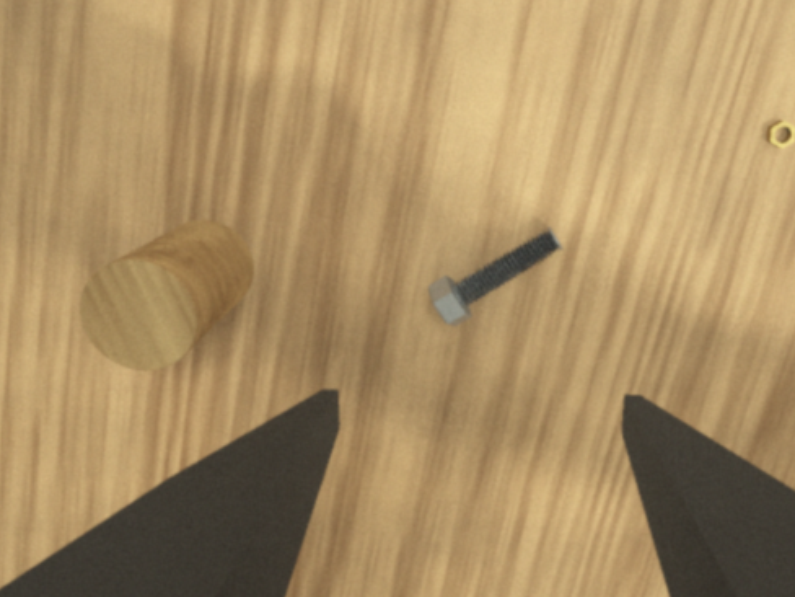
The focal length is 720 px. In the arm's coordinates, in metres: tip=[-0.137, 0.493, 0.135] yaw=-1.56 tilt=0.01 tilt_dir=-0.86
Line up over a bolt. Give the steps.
Bolt: at (489, 278)
Where the gripper would land: (479, 251)
Gap right in the picture ≈ 0.004 m
Gap up in the picture ≈ -0.008 m
Picture right, in the arm's axes = (cos(yaw), sin(yaw)) = (cos(-1.56), sin(-1.56)) = (0.011, -1.000)
Picture up, in the arm's axes = (-sin(yaw), cos(yaw)) = (1.000, 0.011)
Move = gap right * picture right + gap up * picture up = 0.004 * (0.011, -1.000) + (-0.008) * (1.000, 0.011) = (-0.008, -0.004) m
Goal = tip + move = (-0.137, 0.493) + (-0.008, -0.004) = (-0.145, 0.489) m
Distance to move = sqrt((-0.008)^2 + (-0.004)^2) = 0.009 m
Lined up before moving (within 0.02 m)? 0.009 < 0.02, so yes
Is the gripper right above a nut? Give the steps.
Nut: at (787, 137)
Where the gripper would land: (479, 251)
Gap right in the picture ≈ 0.125 m
Gap up in the picture ≈ 0.051 m
Picture right, in the arm's axes = (cos(yaw), sin(yaw)) = (cos(-1.56), sin(-1.56)) = (0.011, -1.000)
Picture up, in the arm's axes = (-sin(yaw), cos(yaw)) = (1.000, 0.011)
Move = gap right * picture right + gap up * picture up = 0.125 * (0.011, -1.000) + 0.051 * (1.000, 0.011) = (0.052, -0.124) m
Goal = tip + move = (-0.137, 0.493) + (0.052, -0.124) = (-0.085, 0.369) m
Distance to move = sqrt(0.052^2 + (-0.124)^2) = 0.134 m
Lined up (within 0.02 m)? 0.134 >= 0.02, so no
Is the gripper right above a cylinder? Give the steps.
Cylinder: at (166, 294)
Where the gripper would land: (479, 251)
Gap right in the picture ≈ -0.108 m
Gap up in the picture ≈ 0.000 m
Picture right, in the arm's axes = (cos(yaw), sin(yaw)) = (cos(-1.56), sin(-1.56)) = (0.011, -1.000)
Picture up, in the arm's axes = (-sin(yaw), cos(yaw)) = (1.000, 0.011)
Move = gap right * picture right + gap up * picture up = -0.108 * (0.011, -1.000) + 0.000 * (1.000, 0.011) = (-0.001, 0.108) m
Goal = tip + move = (-0.137, 0.493) + (-0.001, 0.108) = (-0.138, 0.601) m
Distance to move = sqrt((-0.001)^2 + 0.108^2) = 0.108 m
Lined up (within 0.02 m)? 0.108 >= 0.02, so no
